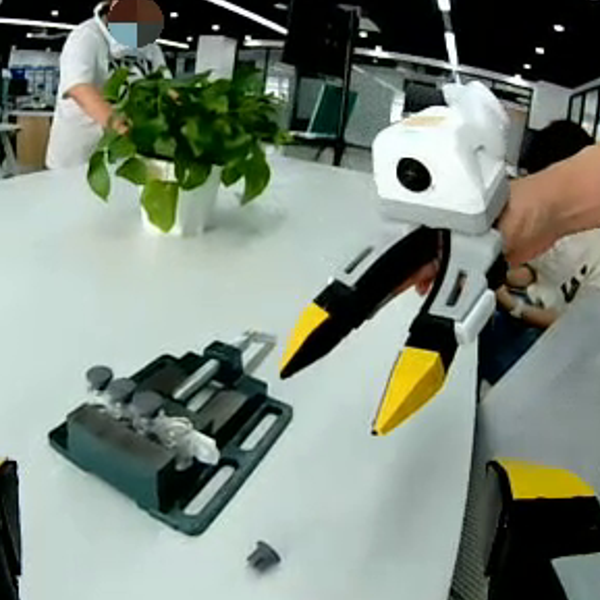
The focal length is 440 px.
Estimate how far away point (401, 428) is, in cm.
35.4
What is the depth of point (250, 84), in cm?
69.5
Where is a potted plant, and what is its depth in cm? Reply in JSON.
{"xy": [198, 133], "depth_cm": 66.2}
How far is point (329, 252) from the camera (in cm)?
78.9
